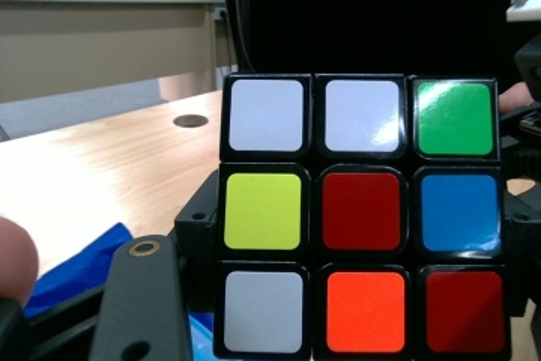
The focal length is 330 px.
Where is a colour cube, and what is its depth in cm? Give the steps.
Pixel: (361, 274)
Edge pixels: (218, 216), (501, 216)
Apparent size = 501 − 218 = 283 px
Real size ≈ 6.2 cm
Depth = focal length × real size ÷ apparent size = 330 × 6.2 ÷ 283 = 7.2 cm
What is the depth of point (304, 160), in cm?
7.5
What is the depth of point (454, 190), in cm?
7.1
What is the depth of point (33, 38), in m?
1.163
